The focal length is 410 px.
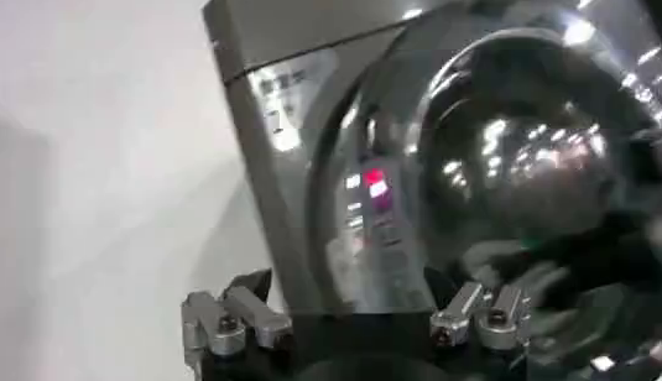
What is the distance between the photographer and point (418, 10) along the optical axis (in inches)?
21.28

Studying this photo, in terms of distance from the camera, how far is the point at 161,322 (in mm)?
1043

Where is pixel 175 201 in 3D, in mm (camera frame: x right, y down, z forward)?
(-416, 28, 1094)

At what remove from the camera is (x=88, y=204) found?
108.7 centimetres

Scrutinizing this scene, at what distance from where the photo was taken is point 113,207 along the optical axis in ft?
3.57

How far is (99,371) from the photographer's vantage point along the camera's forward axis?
102.3 cm

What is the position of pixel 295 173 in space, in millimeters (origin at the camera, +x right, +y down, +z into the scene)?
(-44, -21, 503)

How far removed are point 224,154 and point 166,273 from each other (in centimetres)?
34.9

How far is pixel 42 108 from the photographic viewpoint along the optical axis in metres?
1.12

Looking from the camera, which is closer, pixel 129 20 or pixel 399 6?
pixel 399 6

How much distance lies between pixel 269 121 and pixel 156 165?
718 millimetres

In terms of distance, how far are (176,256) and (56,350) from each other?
0.37 m

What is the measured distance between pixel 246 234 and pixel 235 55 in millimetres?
648

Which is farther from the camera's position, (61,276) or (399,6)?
(61,276)

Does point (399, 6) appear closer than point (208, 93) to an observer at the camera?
Yes

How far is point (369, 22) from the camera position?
53.3cm

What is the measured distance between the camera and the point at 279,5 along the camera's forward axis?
53.0cm

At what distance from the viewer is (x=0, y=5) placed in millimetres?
1165

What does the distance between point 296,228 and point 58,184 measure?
0.91 m

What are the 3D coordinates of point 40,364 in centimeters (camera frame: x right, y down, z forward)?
(-72.6, 43.4, 102.4)

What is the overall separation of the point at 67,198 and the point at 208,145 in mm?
396
